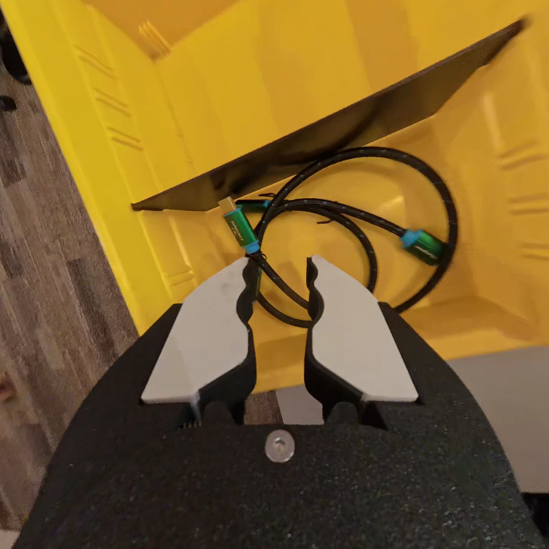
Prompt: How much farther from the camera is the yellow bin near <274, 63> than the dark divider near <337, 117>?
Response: ~72 millimetres

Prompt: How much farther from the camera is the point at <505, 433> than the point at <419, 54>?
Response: ~27 millimetres

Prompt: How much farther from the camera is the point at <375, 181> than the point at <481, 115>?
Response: ~57 millimetres

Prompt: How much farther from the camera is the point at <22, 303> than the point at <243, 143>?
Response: ~1371 millimetres

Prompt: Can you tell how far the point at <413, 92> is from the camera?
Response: ~116 millimetres

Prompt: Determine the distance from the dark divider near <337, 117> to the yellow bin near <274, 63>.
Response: ~115 millimetres

